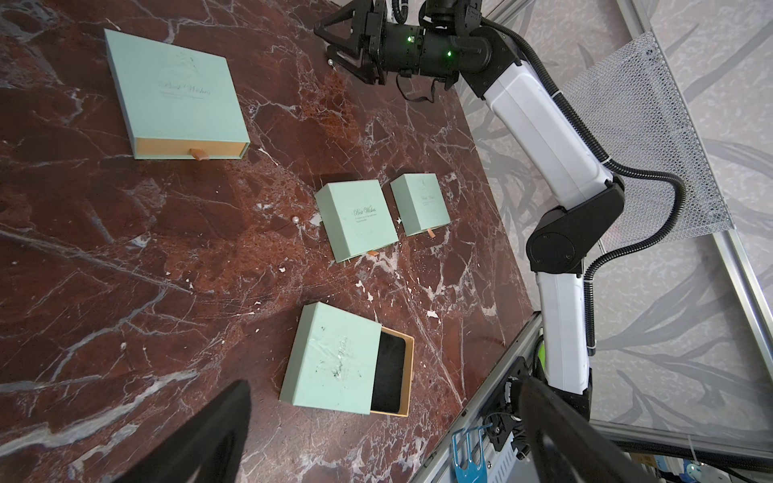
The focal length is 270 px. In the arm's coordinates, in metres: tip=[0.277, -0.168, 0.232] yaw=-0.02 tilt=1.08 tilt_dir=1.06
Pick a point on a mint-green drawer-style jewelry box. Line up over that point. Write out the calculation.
Mint-green drawer-style jewelry box: at (334, 355)
Where the gripper would land: (226, 379)
Offset right in the picture ~ 0.090 m
Offset up in the picture ~ 0.020 m
Picture right, in the arm's axes = (cos(yaw), sin(yaw)) = (cos(-0.02), sin(-0.02)) = (1.000, -0.020)
Picture up, in the arm's axes = (-sin(yaw), cos(yaw)) = (0.020, 1.000)
Move = offset right * picture right + offset up * picture up = 0.090 * (1.000, -0.020) + 0.020 * (0.020, 1.000) = (0.090, 0.018) m
New position = tip + move = (0.277, -0.168) + (0.090, 0.018) = (0.367, -0.150) m
Distance to move = sqrt(0.090**2 + 0.018**2) = 0.092 m
Lined up already (within 0.02 m)? 0.092 >= 0.02, so no
